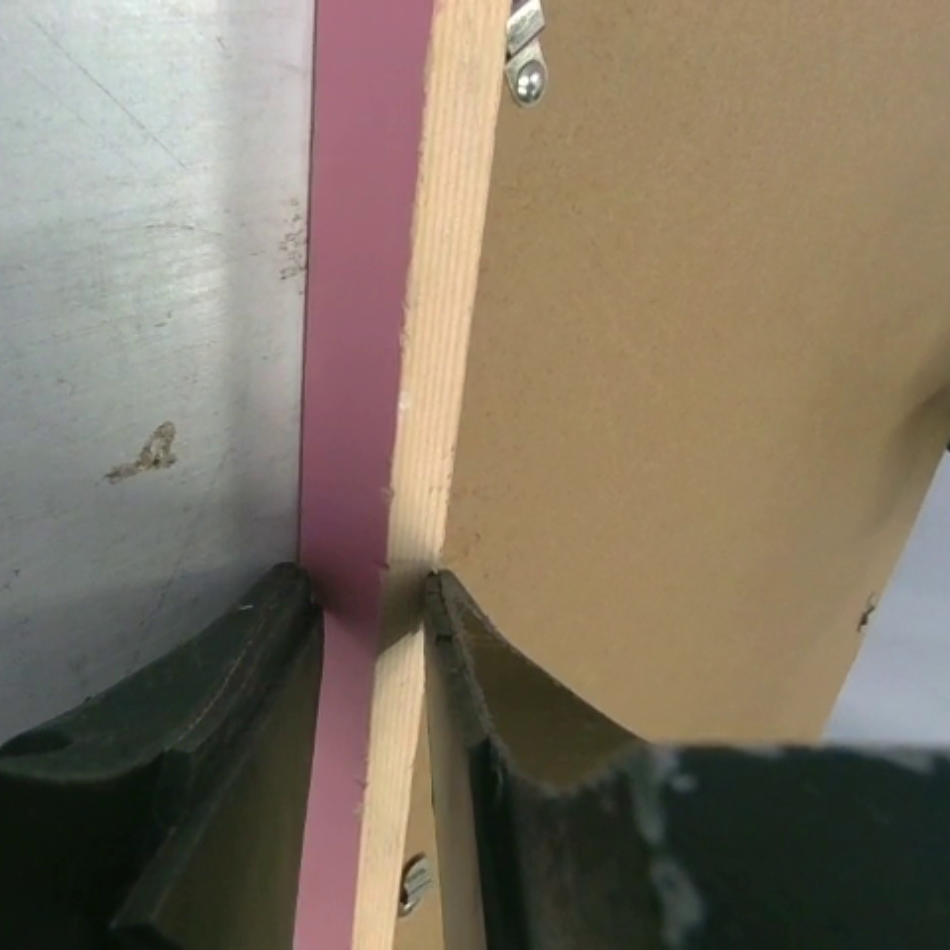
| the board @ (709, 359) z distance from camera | 21 cm. |
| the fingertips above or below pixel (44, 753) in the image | Above. |
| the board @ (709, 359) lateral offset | Right 8 cm. |
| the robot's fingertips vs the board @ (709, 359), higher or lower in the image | Lower. |
